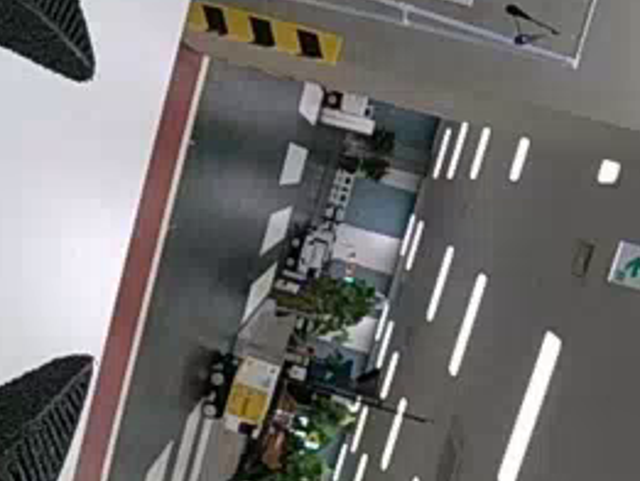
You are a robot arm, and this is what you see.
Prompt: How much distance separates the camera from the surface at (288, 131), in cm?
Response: 625.3 centimetres.

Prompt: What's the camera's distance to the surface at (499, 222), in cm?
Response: 635.2 centimetres.

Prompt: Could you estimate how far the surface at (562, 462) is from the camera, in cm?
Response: 338.7 centimetres.

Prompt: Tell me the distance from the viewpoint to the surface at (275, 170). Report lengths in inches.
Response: 241.5 inches.

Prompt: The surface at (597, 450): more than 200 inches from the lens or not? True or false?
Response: False.

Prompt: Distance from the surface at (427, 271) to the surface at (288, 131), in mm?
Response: 4855 millimetres.

